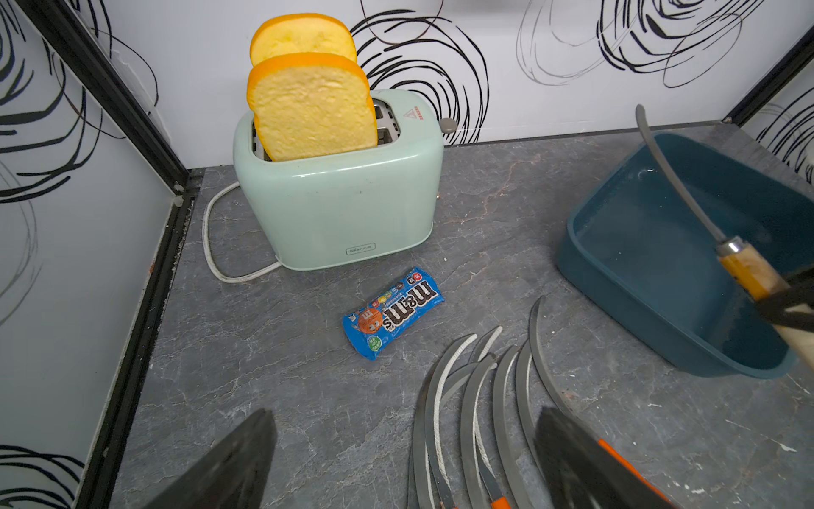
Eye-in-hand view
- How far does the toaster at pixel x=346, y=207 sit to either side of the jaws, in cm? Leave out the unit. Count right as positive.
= -6.3
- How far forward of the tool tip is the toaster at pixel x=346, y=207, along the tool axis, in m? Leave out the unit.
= 0.235
